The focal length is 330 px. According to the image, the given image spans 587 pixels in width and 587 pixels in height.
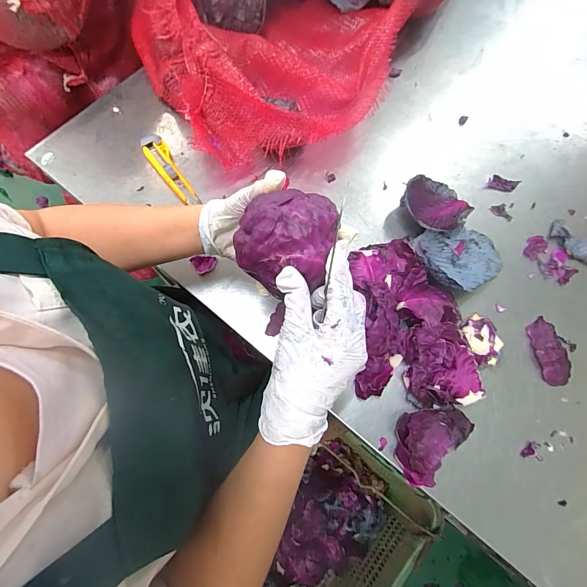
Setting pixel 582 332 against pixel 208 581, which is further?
pixel 582 332

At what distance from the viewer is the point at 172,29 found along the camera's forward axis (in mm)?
485

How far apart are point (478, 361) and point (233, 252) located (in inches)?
13.81

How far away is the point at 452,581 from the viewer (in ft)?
3.338

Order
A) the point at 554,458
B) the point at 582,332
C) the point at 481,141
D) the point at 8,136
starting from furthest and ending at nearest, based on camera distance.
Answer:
the point at 8,136, the point at 481,141, the point at 582,332, the point at 554,458

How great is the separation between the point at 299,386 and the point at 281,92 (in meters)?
0.527

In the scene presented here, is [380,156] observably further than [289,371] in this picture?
Yes

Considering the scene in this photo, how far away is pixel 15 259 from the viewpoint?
23.1 centimetres

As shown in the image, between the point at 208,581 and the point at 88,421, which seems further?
the point at 208,581

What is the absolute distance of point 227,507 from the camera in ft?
0.916

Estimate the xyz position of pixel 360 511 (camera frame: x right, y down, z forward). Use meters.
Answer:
(0.214, 0.697, 1.060)

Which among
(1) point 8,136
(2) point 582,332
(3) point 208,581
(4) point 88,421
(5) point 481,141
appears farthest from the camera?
(1) point 8,136

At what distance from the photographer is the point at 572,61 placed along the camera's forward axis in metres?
0.680

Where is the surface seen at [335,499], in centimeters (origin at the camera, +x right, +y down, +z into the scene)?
(13.1, 64.9, 104.3)

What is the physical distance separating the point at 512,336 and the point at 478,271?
10.7 centimetres

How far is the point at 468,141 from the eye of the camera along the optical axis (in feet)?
1.971

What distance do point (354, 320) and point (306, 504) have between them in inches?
39.19

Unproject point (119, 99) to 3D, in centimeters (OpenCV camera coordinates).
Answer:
(-31.3, -35.0, 59.7)

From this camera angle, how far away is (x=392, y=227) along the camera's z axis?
1.764 feet

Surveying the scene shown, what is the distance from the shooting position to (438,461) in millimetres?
427

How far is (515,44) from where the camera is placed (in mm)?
671

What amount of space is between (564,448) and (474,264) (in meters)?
0.273

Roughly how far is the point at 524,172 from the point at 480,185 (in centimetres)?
9.0
